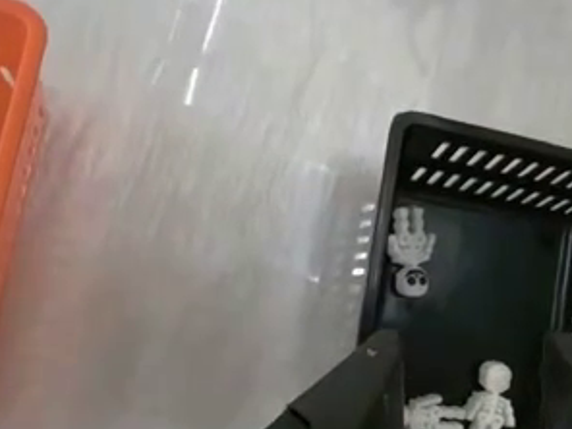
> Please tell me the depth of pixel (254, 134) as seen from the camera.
I'd say 25.3 cm.
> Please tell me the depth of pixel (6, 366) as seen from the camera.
I'd say 23.7 cm.
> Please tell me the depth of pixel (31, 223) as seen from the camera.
I'd say 24.4 cm.
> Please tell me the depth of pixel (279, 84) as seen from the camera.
I'd say 25.6 cm.
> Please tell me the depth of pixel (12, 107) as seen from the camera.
I'd say 19.0 cm.
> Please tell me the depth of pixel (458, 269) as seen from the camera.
I'd say 24.9 cm.
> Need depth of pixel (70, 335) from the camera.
Pixel (70, 335) sits about 24.0 cm away.
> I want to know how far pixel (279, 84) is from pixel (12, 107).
Looks like 10.0 cm.
